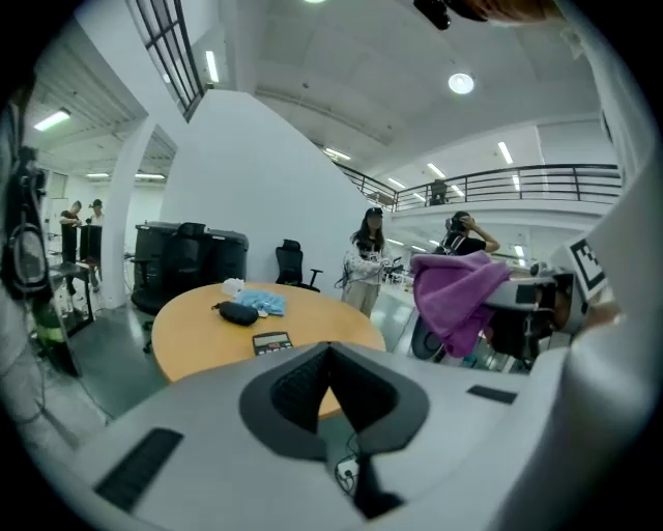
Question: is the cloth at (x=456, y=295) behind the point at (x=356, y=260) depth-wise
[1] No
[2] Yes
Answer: 1

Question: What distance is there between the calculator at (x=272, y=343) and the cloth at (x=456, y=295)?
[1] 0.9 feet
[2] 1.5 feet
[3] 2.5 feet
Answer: 2

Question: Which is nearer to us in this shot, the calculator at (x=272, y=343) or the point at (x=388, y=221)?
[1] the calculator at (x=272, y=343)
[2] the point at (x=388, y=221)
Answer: 1

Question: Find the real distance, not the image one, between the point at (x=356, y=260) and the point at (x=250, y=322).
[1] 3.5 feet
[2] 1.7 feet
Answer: 1

